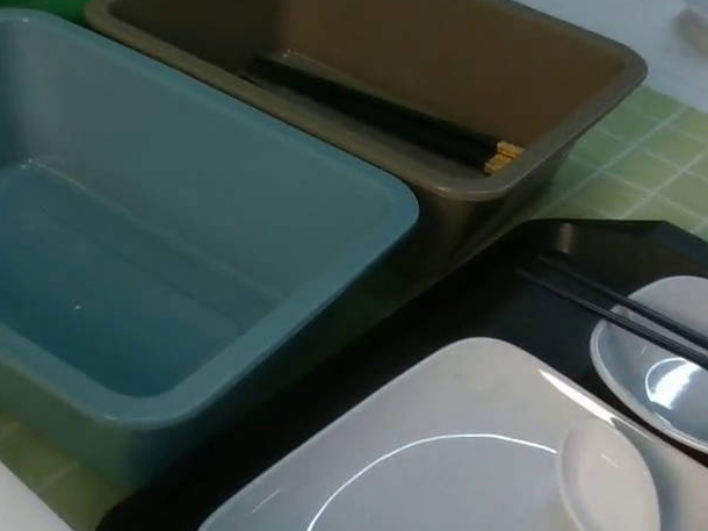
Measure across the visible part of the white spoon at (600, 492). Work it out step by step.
Physical size ≈ 4.3 cm
Opposite edges: (562, 497), (655, 486)
Size in pixels = √((655 - 562)² + (497 - 486)²) = 94 px
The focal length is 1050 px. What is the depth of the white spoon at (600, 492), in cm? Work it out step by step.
Depth = focal length × physical size / size in pixels = 1050 × 4.3 / 94 = 48.0 cm
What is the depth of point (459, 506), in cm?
49.8
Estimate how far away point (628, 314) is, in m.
0.58
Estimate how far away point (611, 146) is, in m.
0.76
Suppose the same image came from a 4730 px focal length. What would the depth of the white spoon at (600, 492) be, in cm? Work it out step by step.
Depth = focal length × physical size / size in pixels = 4730 × 4.3 / 94 = 216.4 cm
